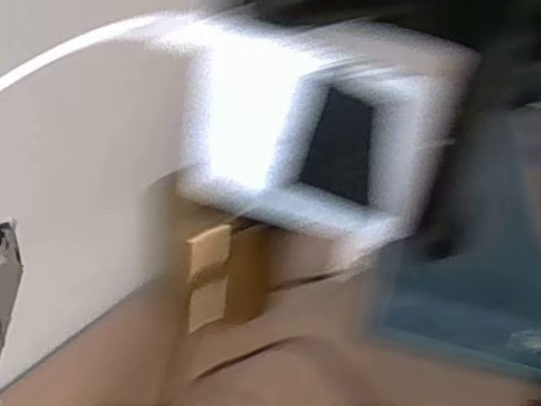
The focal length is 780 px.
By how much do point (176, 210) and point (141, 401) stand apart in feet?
0.60

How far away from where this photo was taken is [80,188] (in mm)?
620

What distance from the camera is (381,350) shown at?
75.7 cm

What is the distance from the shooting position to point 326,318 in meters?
0.80

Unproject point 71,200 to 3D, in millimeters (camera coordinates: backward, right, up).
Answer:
(-615, -159, 2)

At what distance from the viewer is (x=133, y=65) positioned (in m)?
0.64

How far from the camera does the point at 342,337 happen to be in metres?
0.77

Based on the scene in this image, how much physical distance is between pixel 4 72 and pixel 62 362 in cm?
26.5

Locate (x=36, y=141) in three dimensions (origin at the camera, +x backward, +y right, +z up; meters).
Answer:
(-0.569, -0.172, 0.044)

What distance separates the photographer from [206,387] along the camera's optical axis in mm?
698

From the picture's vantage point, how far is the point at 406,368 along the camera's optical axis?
2.415 feet

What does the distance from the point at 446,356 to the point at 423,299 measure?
68 millimetres

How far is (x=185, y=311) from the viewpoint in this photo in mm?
766

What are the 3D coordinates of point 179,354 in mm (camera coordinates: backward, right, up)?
(-738, -88, -146)

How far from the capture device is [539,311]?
67.9cm
